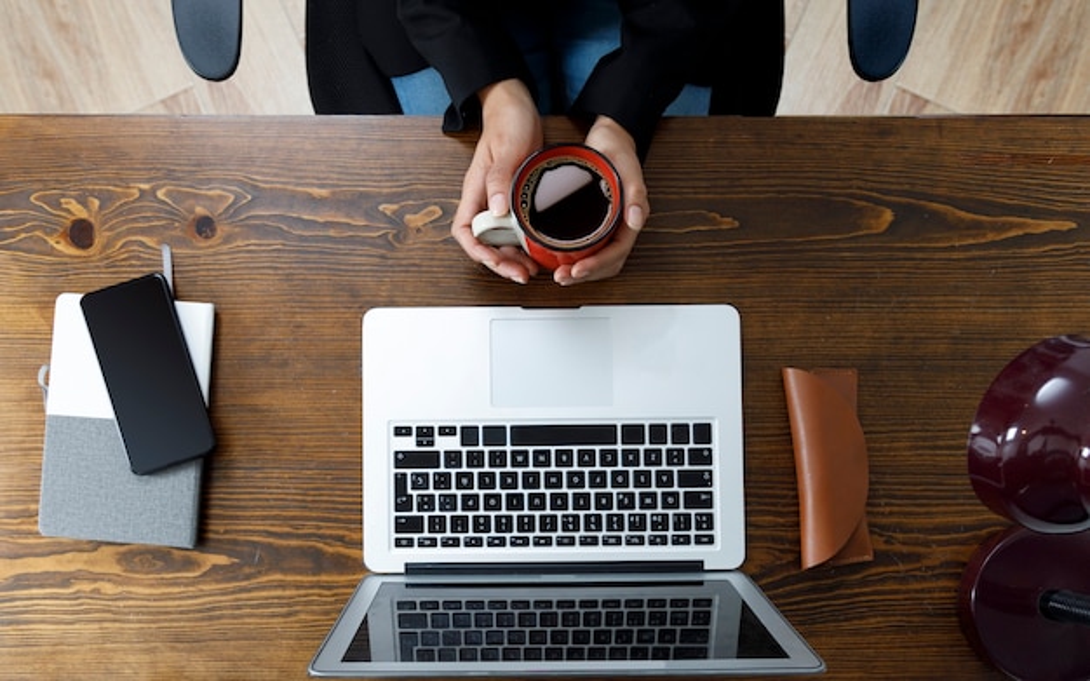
The depth of the point at 100,406 is 45.1 inches.
The gray notebook cover @ 101,451 and the laptop keyboard @ 552,485 are 15.1 inches apart.
From the look of it, the laptop keyboard @ 552,485 is 45.1 inches from the camera.
Straight-line distance, the black smartphone @ 148,373 to the brown leather case @ 829,465: 23.1 inches.
The range from the camera to the brown leather case @ 829,465 is 45.3 inches.
